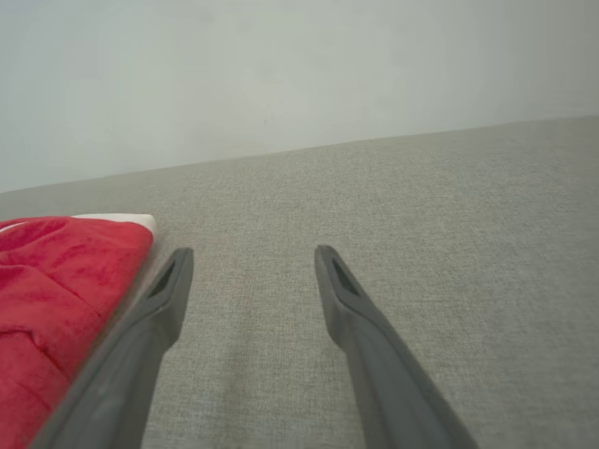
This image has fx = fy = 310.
depth of pixel (331, 202) Answer: 253 mm
Report the depth value at pixel (221, 358). Answer: 149 mm
how about pixel (107, 31), is it farther than 300 mm from the camera
(Y/N) Answer: Y
Compare the depth of pixel (92, 31) and pixel (140, 279). Which is farther? Answer: Pixel (92, 31)
Need depth of pixel (234, 51) from the camera. Answer: 486 mm
depth from camera for pixel (358, 154) Answer: 336 mm
I'm wondering how far pixel (92, 31) is from pixel (107, 31). Answer: 28 mm
